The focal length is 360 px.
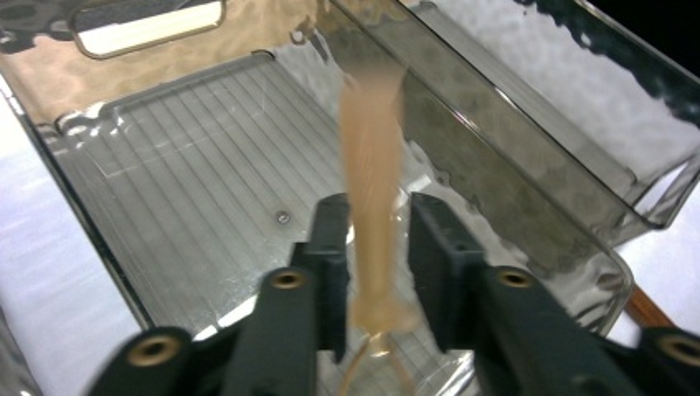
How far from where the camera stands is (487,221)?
18.7 centimetres

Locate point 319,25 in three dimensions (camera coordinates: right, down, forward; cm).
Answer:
(-1.9, -10.8, 22.3)

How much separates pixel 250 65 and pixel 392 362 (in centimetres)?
22.1

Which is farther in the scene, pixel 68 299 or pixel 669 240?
pixel 669 240

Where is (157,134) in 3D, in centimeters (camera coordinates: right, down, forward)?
(-11.7, -3.9, 21.7)

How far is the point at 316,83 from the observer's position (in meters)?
0.26

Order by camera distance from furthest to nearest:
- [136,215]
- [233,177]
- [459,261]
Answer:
1. [233,177]
2. [136,215]
3. [459,261]

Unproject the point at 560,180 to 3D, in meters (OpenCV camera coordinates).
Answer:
(0.107, -0.009, 0.181)

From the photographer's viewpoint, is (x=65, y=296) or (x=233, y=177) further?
(x=233, y=177)

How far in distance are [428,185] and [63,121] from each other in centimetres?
21.6

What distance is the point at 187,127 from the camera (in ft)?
0.74

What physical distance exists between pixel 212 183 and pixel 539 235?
6.89 inches

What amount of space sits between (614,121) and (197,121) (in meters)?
0.31

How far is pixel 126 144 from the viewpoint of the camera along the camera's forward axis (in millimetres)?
209

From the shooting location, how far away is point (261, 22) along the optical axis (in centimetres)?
24.9

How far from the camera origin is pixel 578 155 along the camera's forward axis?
0.954ft

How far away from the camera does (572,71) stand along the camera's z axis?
0.29 m

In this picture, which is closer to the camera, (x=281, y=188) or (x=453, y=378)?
(x=453, y=378)

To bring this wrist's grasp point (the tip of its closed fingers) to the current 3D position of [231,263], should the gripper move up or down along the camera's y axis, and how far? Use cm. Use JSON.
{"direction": "down", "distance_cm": 2.6}

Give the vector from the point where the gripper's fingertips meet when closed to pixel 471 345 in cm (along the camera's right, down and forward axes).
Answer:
(1.6, 2.4, -3.8)

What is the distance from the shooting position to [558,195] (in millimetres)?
184

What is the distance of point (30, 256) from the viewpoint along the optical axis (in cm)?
17.0

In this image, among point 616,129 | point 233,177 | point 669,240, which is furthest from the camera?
point 616,129

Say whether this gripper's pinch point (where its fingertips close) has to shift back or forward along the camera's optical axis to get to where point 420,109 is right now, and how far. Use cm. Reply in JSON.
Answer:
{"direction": "forward", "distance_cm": 7.5}

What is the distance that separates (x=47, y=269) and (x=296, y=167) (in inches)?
5.31

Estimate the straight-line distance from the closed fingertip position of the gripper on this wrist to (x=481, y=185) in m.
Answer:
0.09

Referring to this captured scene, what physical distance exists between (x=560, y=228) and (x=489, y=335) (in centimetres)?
11.4
